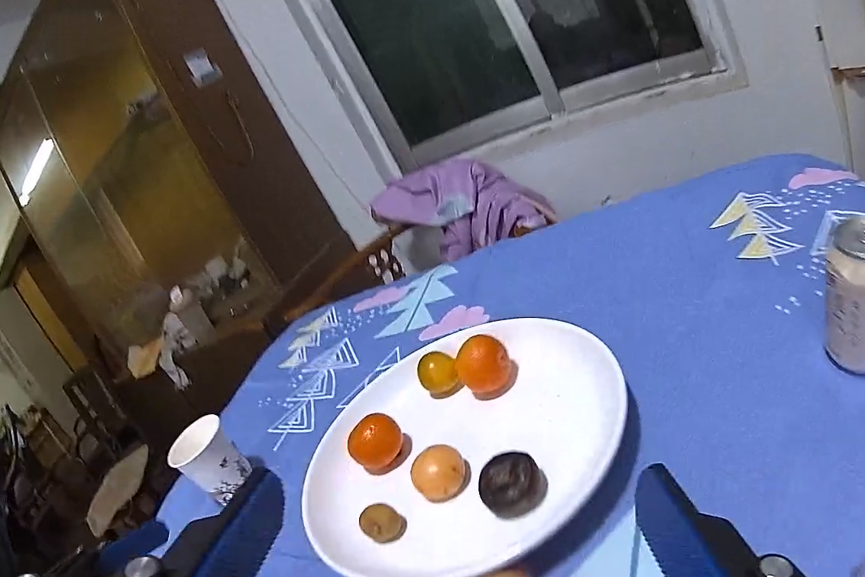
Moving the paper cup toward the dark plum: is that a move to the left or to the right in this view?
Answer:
right
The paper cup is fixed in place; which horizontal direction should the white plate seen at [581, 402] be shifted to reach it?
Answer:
left
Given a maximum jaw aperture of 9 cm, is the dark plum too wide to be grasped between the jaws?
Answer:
no
